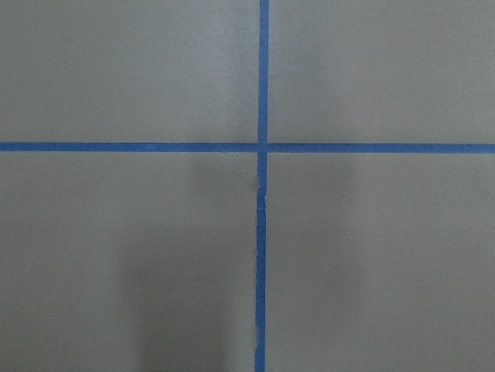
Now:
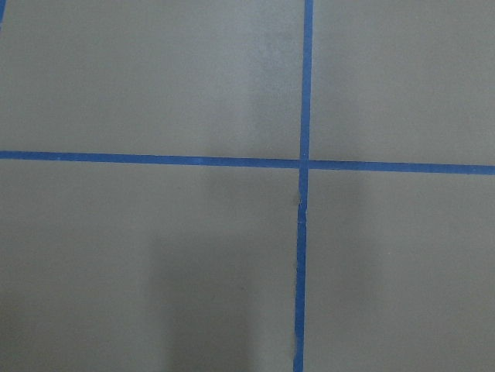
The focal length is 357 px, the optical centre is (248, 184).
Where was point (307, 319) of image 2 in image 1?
[268, 309]
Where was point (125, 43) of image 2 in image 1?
[68, 21]
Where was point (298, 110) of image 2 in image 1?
[255, 90]
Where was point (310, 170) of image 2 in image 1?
[269, 154]
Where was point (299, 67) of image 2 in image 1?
[256, 45]
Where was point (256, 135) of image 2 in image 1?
[211, 118]
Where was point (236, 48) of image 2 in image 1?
[188, 25]
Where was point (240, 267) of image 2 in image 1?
[197, 258]
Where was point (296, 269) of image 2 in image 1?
[256, 257]
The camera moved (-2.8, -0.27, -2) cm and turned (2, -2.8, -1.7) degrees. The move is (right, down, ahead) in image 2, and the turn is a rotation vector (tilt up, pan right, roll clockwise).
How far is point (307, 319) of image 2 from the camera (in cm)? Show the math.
In image 1: (268, 309)
Lens distortion: small
Without the rotation = (268, 309) rotated by (-2, 2.8, 1.7) degrees = (282, 324)
Disparity in x = 282 - 307 = -25 px
Pixels from centre = 282 - 248 = 34 px
Depth = (focal length · move right - pixels from centre · move ahead) / disparity = (357 · (-2.8) - 34 · (-2)) / (-25) = (-999.6 - (-68)) / (-25) = -931.6 / (-25) = 37.3 cm
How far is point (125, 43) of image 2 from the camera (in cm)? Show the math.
In image 1: (68, 21)
Lens distortion: small
Without the rotation = (68, 21) rotated by (-2, 2.8, 1.7) degrees = (96, 34)
Disparity in x = 96 - 125 = -29 px
Pixels from centre = 96 - 248 = -152 px
Depth = (focal length · move right - pixels from centre · move ahead) / disparity = (357 · (-2.8) - (-152) · (-2)) / (-29) = (-999.6 - 304) / (-29) = -1303.6 / (-29) = 45.0 cm
